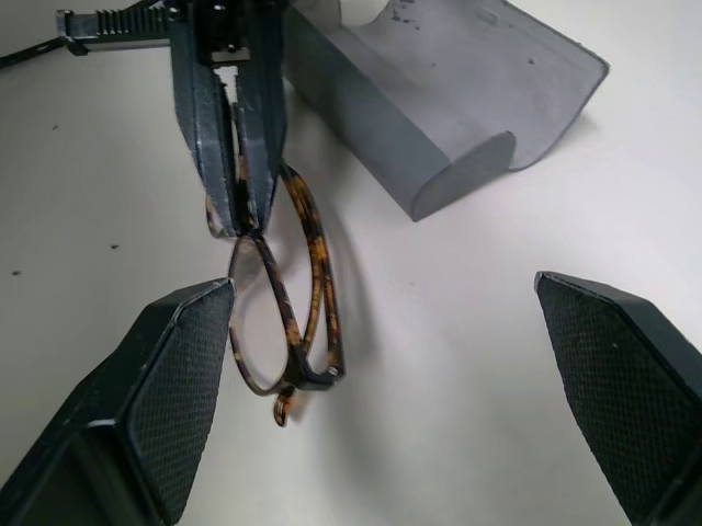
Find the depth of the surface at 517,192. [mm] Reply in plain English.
Looking through the camera, the surface at 517,192 is about 206 mm away.

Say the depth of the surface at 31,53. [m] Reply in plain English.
The depth of the surface at 31,53 is 0.250 m.

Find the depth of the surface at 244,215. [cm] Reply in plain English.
In this image, the depth of the surface at 244,215 is roughly 13.9 cm.

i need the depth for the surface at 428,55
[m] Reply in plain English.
In camera coordinates, the surface at 428,55 has a depth of 0.260 m.

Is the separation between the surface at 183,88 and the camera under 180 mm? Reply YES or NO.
YES

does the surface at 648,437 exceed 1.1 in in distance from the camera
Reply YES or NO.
YES

